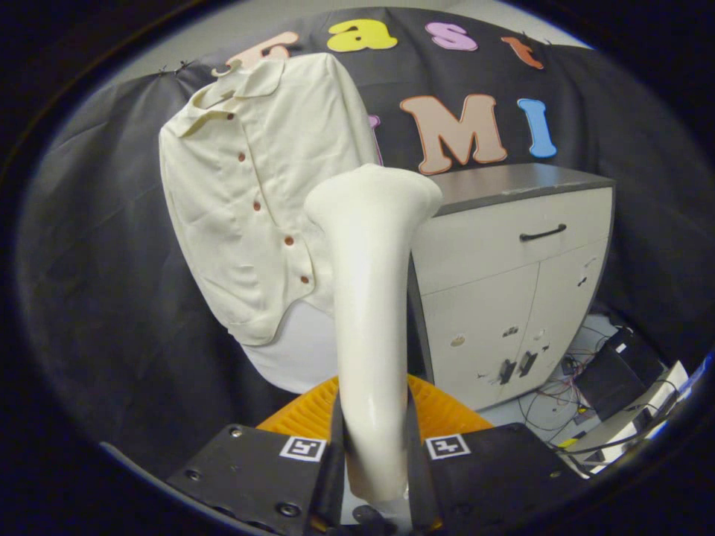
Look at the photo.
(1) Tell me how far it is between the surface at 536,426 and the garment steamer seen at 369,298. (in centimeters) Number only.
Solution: 129.7
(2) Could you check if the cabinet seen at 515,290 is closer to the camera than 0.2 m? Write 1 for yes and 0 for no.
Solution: 0
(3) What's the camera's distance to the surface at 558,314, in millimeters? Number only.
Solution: 463
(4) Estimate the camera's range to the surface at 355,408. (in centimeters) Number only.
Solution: 9.4
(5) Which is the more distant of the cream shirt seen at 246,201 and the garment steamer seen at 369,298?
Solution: cream shirt
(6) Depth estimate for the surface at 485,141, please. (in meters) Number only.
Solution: 0.629
